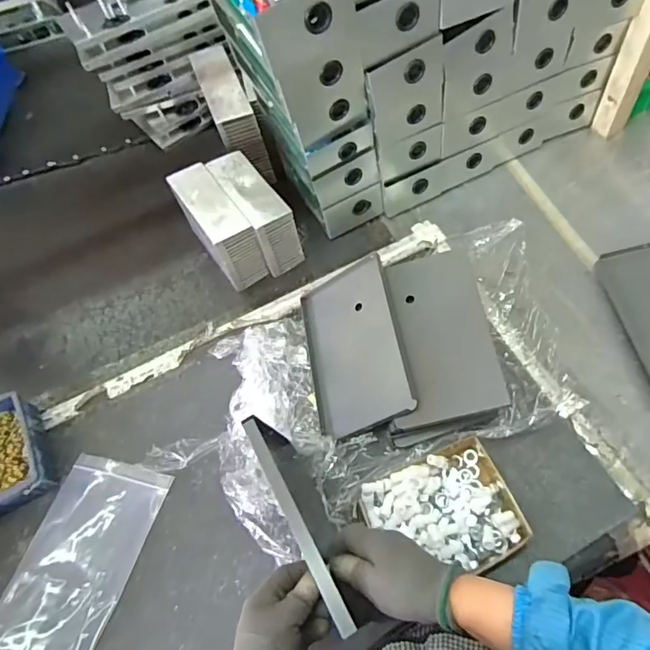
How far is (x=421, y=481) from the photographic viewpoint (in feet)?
1.856

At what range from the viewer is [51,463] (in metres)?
0.723

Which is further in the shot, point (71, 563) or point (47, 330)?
point (47, 330)

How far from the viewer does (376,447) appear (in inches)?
25.14

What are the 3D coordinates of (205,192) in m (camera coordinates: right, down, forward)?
(-0.173, -0.199, 0.775)

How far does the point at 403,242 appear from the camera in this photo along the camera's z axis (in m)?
0.808

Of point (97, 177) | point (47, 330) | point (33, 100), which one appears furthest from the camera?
point (33, 100)

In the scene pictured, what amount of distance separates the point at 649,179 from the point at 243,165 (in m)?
0.700

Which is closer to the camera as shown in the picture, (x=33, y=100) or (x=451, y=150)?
(x=451, y=150)

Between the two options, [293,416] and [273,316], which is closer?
[293,416]

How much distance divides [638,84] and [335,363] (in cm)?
69.4

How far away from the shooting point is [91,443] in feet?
2.427

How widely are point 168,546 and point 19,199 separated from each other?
0.765m

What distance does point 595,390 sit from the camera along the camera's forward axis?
0.621 m

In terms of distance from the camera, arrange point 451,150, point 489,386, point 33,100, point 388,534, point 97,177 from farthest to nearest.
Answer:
point 33,100 → point 97,177 → point 451,150 → point 489,386 → point 388,534

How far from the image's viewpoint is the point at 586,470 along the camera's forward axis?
55.4 cm

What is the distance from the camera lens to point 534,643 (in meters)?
0.348

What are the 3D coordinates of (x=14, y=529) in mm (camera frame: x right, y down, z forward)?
(-411, 279, 699)

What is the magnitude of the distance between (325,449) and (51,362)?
49.3cm

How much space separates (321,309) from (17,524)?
50.7 centimetres

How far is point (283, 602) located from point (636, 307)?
607 mm

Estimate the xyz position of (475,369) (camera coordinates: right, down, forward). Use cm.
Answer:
(20.2, 6.0, 60.9)

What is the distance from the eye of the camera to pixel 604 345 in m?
0.646
